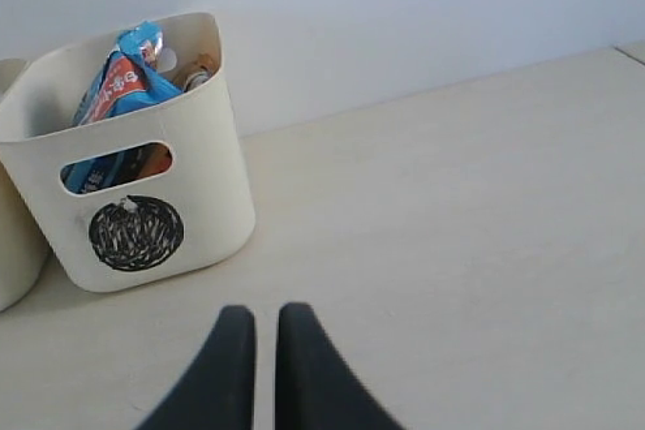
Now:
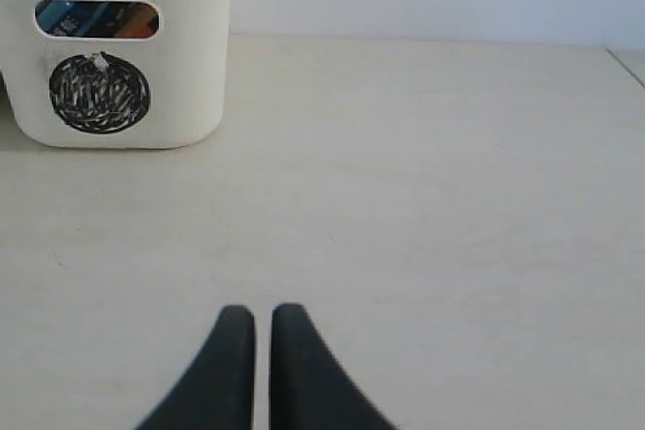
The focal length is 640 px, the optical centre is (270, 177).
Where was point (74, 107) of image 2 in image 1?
[117, 251]
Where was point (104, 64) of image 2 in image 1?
[133, 205]
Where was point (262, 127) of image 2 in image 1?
[296, 219]
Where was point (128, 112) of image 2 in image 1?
[166, 242]
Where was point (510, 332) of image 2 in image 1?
[589, 365]
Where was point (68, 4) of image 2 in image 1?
[90, 161]
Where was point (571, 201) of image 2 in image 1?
[617, 211]
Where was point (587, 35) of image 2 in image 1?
[588, 41]
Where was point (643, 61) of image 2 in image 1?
out of view
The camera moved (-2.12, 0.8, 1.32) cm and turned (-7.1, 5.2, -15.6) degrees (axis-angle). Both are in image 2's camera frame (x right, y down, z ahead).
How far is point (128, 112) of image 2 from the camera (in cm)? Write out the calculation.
In image 1: (166, 242)
Lens distortion: small
Without the rotation = (166, 242) rotated by (7.1, -5.2, 15.6) degrees = (103, 125)
Shift in x = 103 - 128 = -25 px
Pixels from centre = 103 - 270 = -167 px
Depth = (focal length × move right - pixels from centre × move ahead) / shift = (640 × (-2.12) - (-167) × 1.32) / (-25) = (-1356.8 - (-220.44)) / (-25) = -1136.36 / (-25) = 45.5 cm
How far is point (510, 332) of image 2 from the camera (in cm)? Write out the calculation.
In image 1: (589, 365)
Lens distortion: small
Without the rotation = (589, 365) rotated by (7.1, -5.2, 15.6) degrees = (464, 342)
Shift in x = 464 - 510 = -46 px
Pixels from centre = 464 - 270 = 194 px
Depth = (focal length × move right - pixels from centre × move ahead) / shift = (640 × (-2.12) - 194 × 1.32) / (-46) = (-1356.8 - 256.08) / (-46) = -1612.88 / (-46) = 35.1 cm
